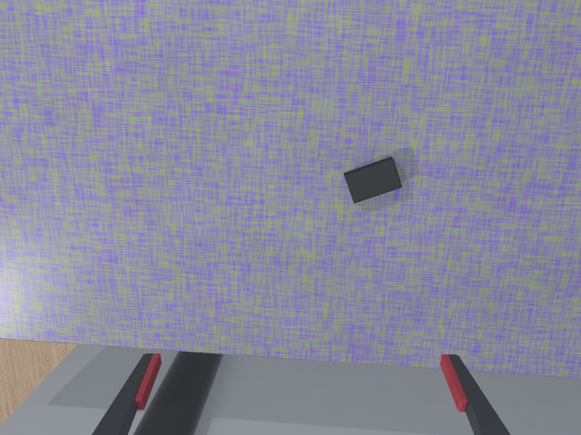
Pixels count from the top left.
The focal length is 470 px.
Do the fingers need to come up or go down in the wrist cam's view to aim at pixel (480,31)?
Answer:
up
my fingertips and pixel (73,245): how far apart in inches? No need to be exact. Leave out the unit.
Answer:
12
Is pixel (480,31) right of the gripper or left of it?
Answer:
right
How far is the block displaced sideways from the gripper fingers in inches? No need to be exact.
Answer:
right 2
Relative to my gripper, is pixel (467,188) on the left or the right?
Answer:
right
